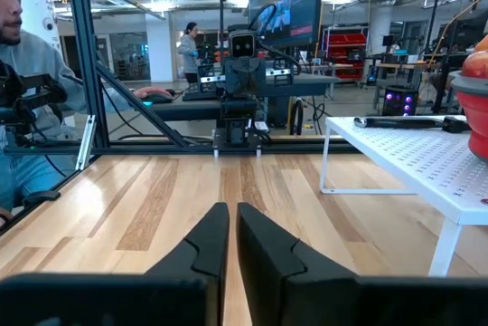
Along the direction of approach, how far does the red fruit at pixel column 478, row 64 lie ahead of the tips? I'd say 17.5 centimetres.
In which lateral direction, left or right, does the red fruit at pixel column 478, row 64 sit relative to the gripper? right
